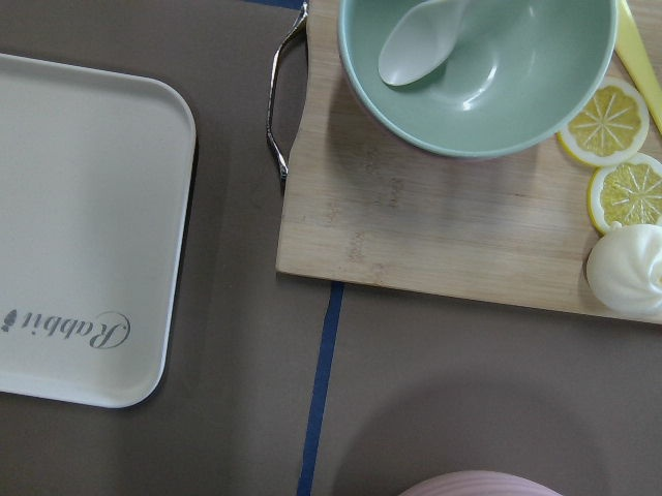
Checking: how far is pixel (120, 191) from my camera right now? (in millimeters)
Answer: approximately 318 mm
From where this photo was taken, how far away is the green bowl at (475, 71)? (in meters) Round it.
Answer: approximately 0.29 m
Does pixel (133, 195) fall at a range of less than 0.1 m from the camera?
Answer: no
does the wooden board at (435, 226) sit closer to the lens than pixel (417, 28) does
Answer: no
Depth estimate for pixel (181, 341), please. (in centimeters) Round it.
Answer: approximately 33 cm
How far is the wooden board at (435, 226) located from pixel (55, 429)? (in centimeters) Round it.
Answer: approximately 30 cm
